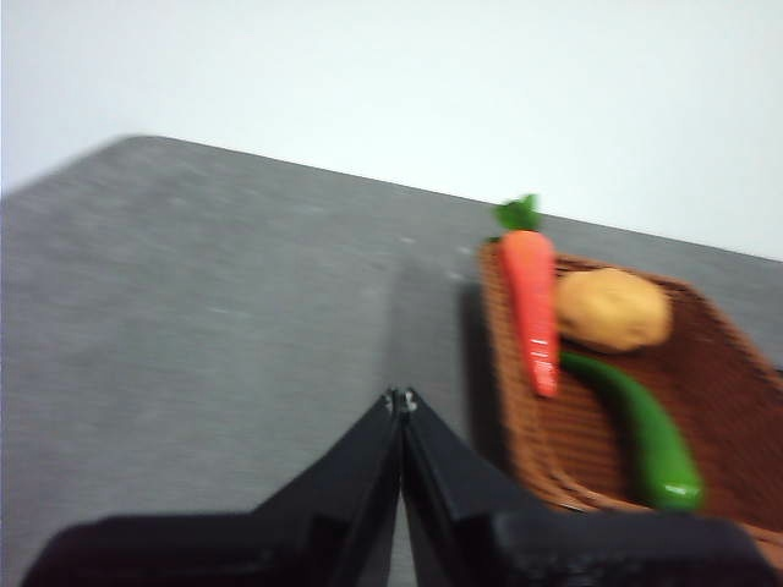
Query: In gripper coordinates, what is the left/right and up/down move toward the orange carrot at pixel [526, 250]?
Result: right 10.0 centimetres, down 5.0 centimetres
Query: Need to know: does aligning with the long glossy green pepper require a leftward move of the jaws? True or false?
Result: false
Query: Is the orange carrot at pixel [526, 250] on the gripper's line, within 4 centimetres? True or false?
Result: false
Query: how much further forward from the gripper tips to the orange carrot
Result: approximately 31.2 centimetres
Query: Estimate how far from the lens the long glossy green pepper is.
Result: approximately 28.5 centimetres
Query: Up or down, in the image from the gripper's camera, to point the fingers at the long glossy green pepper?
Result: down
